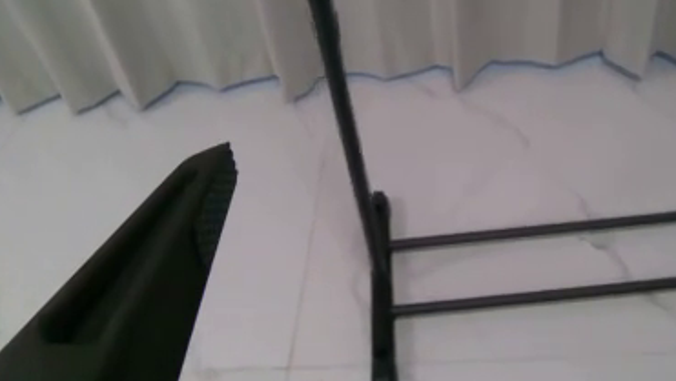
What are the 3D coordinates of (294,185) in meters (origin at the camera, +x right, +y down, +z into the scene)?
(-0.087, -0.011, 1.281)

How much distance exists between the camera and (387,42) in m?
1.439

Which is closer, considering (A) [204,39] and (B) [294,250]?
(B) [294,250]

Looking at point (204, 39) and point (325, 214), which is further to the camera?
point (204, 39)

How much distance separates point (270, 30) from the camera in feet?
4.564

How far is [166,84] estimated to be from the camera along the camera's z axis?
160.0cm

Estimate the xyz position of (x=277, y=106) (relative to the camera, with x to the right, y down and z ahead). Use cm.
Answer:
(-14.4, -20.9, 150.7)

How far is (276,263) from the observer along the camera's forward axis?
3.717ft

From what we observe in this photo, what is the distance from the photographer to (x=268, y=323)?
1036 mm

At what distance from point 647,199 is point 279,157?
2.569 feet

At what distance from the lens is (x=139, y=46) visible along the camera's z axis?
4.975 feet

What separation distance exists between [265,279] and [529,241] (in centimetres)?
48.9

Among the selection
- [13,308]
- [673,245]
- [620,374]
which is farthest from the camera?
[13,308]

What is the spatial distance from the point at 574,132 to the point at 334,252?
0.594 metres

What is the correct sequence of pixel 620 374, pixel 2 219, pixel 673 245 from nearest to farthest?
pixel 620 374, pixel 673 245, pixel 2 219

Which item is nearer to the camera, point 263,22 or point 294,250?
point 294,250

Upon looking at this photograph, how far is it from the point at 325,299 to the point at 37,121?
1013mm

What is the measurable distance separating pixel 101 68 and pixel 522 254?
1.151 metres

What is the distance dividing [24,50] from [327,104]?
0.755 meters

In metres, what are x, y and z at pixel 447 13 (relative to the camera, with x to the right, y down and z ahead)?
(0.254, -0.405, 1.326)

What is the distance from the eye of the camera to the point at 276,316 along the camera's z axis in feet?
3.433

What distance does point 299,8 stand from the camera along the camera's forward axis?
1.381 metres

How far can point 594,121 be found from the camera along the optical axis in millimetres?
1266
